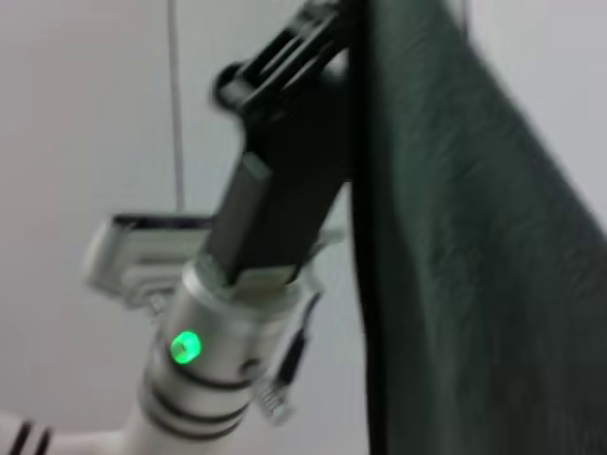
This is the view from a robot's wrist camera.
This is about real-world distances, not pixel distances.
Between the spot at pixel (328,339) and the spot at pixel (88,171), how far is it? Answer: 33.0 cm
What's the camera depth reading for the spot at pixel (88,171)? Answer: 63.9 cm
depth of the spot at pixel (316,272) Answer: 67.4 cm
